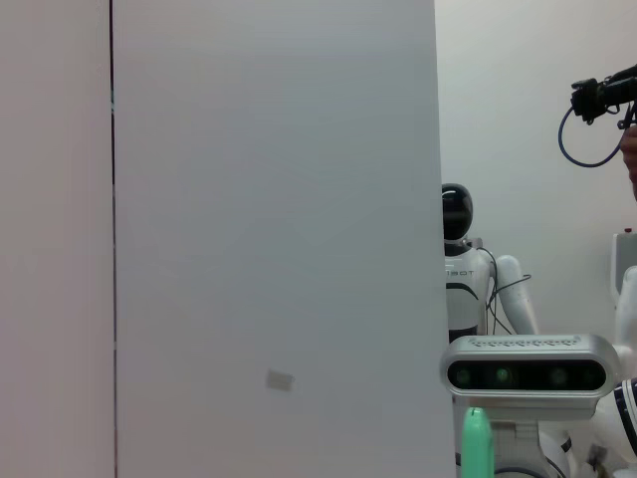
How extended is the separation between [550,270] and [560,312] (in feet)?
0.611

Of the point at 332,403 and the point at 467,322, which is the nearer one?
the point at 332,403

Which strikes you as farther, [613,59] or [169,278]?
[613,59]

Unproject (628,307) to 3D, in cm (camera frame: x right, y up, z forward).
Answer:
(114.7, -23.8, 221.7)

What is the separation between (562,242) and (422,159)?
2.196 meters

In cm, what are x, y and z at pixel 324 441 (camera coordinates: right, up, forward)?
(1.6, -23.3, 70.7)

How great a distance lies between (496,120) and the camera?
108.91 inches

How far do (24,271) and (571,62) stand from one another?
2.758 m

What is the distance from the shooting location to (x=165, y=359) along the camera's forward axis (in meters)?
0.728

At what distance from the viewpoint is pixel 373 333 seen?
2.337 ft

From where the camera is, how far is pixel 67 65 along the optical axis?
0.667 meters

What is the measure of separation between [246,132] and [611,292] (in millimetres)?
2343

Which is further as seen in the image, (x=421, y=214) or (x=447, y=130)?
(x=447, y=130)

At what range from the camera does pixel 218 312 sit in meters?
0.728

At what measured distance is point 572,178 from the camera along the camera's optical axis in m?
2.716

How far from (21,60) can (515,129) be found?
8.196 ft

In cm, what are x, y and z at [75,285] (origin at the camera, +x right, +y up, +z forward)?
(-25.3, -4.7, 65.4)

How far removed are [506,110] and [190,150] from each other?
232.0cm

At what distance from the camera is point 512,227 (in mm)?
2711

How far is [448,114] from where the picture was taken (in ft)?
9.160

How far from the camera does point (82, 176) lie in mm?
681

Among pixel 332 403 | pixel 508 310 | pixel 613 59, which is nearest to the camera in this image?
pixel 332 403

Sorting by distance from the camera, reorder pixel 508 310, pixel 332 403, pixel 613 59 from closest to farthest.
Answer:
pixel 332 403, pixel 508 310, pixel 613 59
